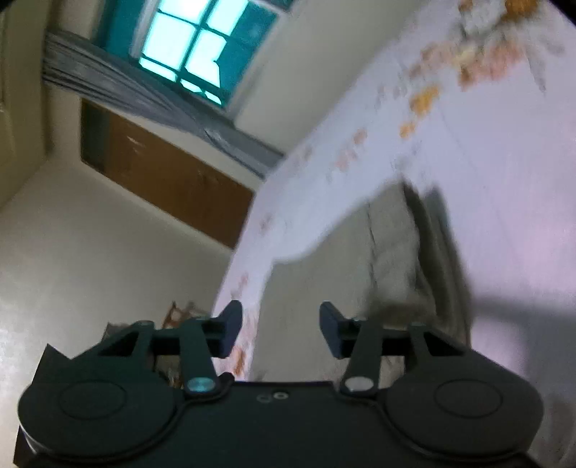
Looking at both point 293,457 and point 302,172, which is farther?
point 302,172

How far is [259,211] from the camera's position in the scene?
43.53 inches

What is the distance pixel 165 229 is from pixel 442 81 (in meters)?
2.50

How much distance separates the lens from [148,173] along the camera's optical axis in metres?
2.03

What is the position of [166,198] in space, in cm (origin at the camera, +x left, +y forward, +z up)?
(107.0, 223.4, 43.6)

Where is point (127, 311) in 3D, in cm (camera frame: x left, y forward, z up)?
(130.9, 191.2, -53.8)

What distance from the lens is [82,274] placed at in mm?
1799

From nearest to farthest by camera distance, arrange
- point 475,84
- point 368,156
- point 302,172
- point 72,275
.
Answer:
point 475,84
point 368,156
point 302,172
point 72,275

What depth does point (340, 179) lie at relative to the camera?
495mm

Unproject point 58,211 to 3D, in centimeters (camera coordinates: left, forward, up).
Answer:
(214.2, 183.7, 33.9)

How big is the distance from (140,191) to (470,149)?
2.58 metres

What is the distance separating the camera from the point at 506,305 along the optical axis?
12.4 centimetres

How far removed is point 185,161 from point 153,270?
99.8 centimetres

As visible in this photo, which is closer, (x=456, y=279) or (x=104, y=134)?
(x=456, y=279)

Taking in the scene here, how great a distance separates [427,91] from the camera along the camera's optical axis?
0.33 meters

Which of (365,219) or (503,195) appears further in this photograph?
(365,219)

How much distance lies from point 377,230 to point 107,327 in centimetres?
219.9

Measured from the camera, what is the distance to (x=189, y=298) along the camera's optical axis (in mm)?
2242

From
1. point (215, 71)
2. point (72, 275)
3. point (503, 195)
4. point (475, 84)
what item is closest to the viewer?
point (503, 195)

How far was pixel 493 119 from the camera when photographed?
18.8 centimetres

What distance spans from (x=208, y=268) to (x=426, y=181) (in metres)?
2.38

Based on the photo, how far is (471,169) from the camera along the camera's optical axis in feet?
0.66

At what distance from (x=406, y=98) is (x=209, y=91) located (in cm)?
152.8
